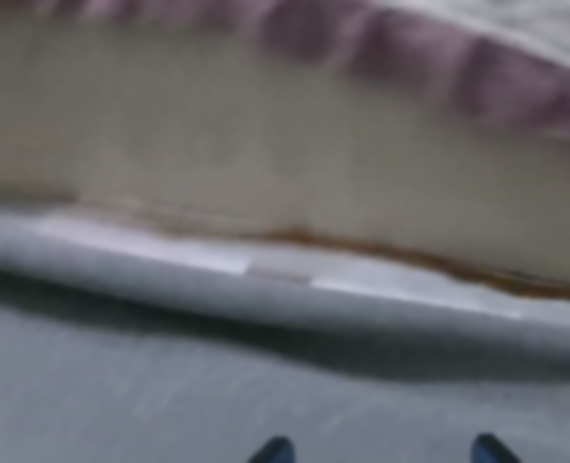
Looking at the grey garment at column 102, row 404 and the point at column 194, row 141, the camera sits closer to the grey garment at column 102, row 404.
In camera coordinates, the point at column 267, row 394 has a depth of 8.8 inches.
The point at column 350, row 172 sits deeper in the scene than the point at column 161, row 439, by 6.9 inches.
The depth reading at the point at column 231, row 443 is 7.9 inches.
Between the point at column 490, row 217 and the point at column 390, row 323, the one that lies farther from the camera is the point at column 490, row 217.
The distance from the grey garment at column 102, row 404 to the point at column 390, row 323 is 5.4 inches.
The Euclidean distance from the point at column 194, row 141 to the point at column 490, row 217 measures 9.1 inches.
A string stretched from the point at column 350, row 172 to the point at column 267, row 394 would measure 7.9 inches.
